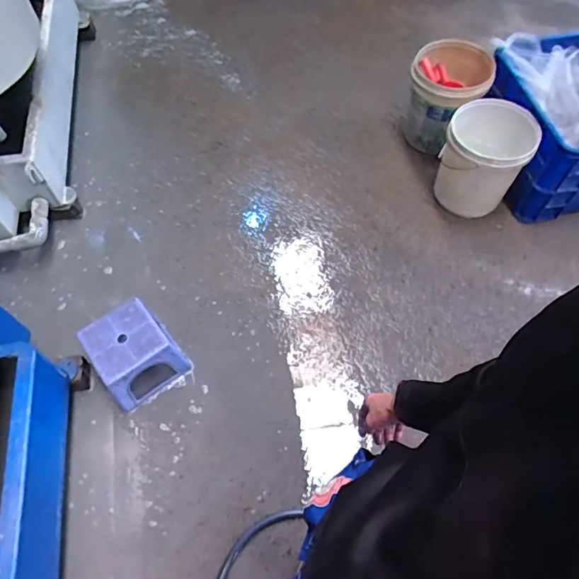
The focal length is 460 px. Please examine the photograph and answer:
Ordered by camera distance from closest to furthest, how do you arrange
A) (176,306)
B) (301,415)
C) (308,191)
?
(301,415) → (176,306) → (308,191)

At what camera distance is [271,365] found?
60.99 inches

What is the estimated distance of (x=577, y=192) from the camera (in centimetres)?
174.7

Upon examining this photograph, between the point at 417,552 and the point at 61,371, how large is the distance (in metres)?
1.373

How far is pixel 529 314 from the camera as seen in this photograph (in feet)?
5.405

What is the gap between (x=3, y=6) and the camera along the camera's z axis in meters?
1.392

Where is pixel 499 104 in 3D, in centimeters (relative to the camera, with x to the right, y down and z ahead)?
(79.2, -69.9, 171.9)

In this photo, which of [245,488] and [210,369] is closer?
[245,488]

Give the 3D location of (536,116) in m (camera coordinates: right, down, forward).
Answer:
(0.958, -0.672, 1.768)

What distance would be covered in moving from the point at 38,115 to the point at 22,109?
0.089 meters

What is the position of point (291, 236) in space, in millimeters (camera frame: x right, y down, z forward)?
(10, -208, 1795)

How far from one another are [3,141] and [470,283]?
5.612 feet

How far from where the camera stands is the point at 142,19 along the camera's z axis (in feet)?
8.063

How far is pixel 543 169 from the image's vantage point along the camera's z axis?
1.682 m

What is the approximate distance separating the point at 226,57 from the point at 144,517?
82.24 inches

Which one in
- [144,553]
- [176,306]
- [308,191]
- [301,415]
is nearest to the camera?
[144,553]

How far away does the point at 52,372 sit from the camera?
4.370ft

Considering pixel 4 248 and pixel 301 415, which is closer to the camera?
pixel 301 415

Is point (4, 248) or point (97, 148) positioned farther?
point (97, 148)

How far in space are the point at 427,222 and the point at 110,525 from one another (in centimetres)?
155.7

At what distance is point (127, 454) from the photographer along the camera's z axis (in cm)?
140.2

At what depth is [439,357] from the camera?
1.575 metres

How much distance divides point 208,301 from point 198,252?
22.9 centimetres
